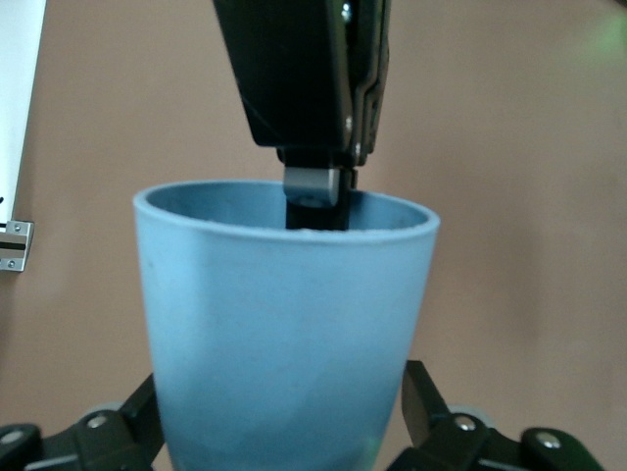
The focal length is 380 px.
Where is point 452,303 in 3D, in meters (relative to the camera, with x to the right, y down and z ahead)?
(0.206, 0.097, 0.575)

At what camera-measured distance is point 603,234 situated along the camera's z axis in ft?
1.88

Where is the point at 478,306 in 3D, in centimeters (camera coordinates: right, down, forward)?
(24.5, 10.1, 57.3)

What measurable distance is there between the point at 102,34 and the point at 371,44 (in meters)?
0.70

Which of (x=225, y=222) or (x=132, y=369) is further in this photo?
(x=132, y=369)

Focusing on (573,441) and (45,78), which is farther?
(45,78)

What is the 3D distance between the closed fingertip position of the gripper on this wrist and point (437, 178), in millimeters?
495

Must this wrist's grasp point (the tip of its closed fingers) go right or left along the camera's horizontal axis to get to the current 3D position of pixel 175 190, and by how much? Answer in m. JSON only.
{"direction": "left", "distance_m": 0.037}

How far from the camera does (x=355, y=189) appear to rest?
0.463 ft

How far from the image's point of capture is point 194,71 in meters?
0.62

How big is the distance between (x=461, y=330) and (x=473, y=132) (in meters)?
0.30

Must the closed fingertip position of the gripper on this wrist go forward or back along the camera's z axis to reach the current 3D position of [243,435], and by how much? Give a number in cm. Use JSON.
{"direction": "back", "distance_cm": 6.2}

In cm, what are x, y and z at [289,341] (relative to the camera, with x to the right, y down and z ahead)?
(-0.7, 2.5, 9.3)

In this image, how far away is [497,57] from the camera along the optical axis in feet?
1.97

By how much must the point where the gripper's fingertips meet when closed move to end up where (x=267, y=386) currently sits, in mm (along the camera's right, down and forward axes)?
(-2, -25, -68)

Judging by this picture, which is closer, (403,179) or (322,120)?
(322,120)

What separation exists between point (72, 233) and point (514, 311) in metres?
0.71

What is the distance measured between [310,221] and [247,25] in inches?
2.54

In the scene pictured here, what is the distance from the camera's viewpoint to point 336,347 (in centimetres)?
9.6

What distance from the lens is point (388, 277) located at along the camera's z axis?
0.10 metres

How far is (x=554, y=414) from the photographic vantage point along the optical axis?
1.825 ft

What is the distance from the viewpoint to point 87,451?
0.301 ft

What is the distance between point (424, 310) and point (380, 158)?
244 millimetres

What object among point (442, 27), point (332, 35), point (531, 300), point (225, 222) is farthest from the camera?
point (442, 27)

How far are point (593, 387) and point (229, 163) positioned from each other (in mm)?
646

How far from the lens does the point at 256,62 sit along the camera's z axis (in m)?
0.10

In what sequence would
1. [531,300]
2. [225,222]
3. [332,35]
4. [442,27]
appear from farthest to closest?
[442,27], [531,300], [225,222], [332,35]
